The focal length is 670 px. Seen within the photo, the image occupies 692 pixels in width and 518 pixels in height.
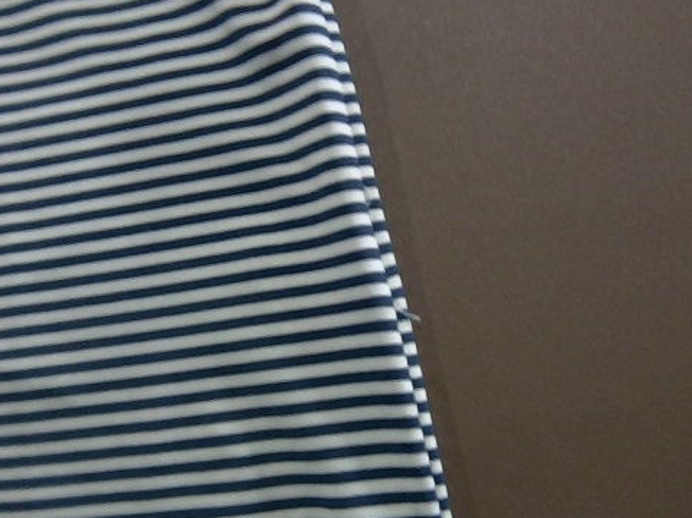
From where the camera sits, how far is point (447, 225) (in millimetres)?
180

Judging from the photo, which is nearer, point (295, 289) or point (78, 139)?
point (295, 289)

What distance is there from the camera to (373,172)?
0.184m

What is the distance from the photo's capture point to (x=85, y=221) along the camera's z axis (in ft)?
0.660

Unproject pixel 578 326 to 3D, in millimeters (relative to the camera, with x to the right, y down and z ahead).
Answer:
(60, 18, 170)

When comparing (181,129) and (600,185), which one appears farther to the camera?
(181,129)

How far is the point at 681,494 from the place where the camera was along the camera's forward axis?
16.0 cm

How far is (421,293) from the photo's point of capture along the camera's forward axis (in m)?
0.179

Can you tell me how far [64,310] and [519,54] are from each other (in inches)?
5.86

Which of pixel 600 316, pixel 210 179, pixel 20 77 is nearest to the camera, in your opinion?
pixel 600 316

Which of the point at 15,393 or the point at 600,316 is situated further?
the point at 15,393

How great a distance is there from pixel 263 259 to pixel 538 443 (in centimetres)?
8.8

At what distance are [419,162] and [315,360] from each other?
6.1 centimetres

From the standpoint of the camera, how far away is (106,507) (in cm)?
18.8

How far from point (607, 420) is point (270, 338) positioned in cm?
9.0

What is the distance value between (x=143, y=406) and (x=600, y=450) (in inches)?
4.87

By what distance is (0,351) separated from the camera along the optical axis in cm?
20.1

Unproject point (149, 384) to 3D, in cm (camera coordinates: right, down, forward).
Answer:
(-5.5, 3.5, 19.0)

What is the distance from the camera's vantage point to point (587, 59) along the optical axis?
0.588 ft

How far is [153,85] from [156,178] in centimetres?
2.9

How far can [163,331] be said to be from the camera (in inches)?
7.52

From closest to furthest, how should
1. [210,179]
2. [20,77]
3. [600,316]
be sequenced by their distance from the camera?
[600,316] < [210,179] < [20,77]

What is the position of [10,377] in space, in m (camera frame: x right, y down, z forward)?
(-0.098, 0.035, 0.199)
